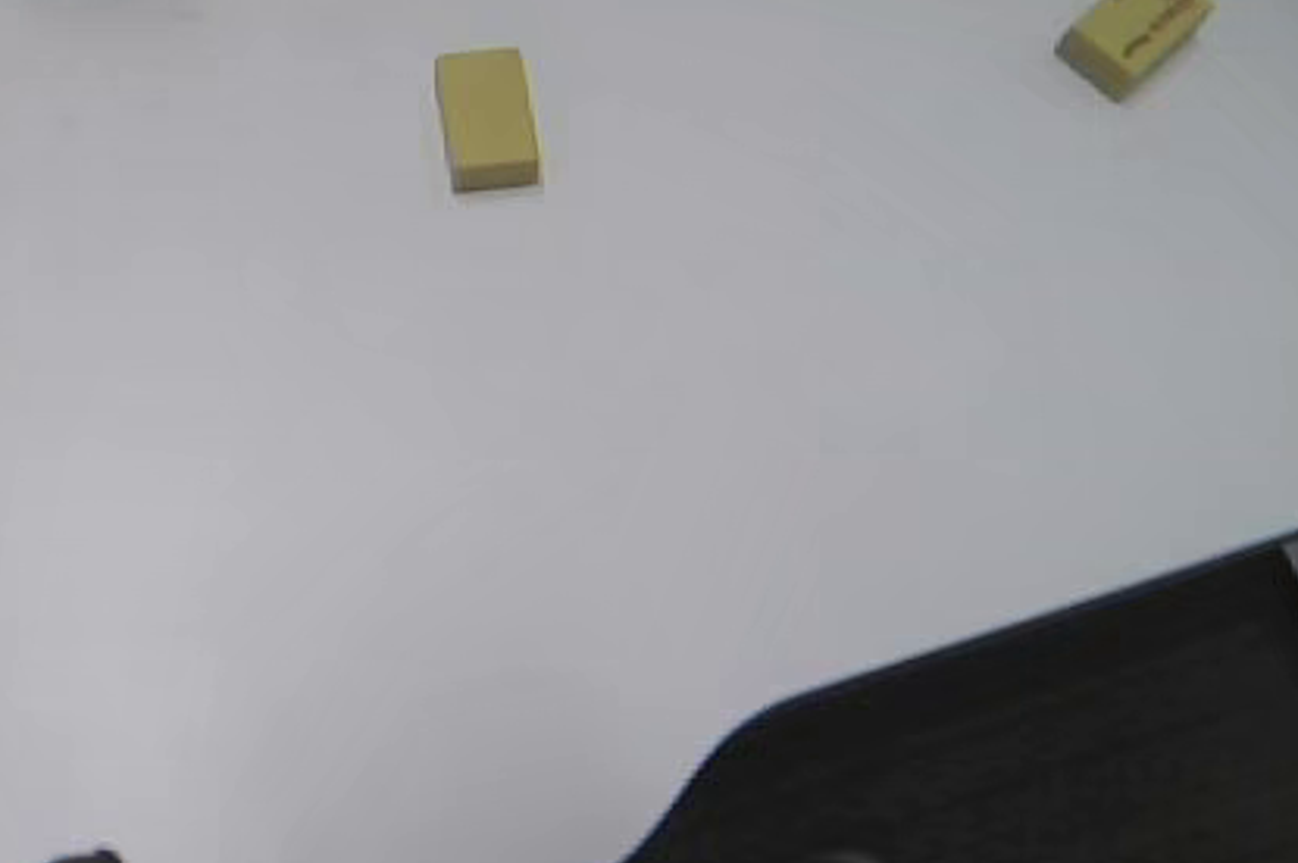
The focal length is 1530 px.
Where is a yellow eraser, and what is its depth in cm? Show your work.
Pixel: (486, 85)
Edge pixels: (476, 50), (499, 185)
Apparent size = sqrt((499 - 476)^2 + (185 - 50)^2) = 137 px
True size ≈ 3.5 cm
Distance from the camera = focal length * true size / apparent size = 1530 * 3.5 / 137 = 39.1 cm
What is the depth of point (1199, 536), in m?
0.35
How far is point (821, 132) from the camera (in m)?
0.38
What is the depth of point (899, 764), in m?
1.07
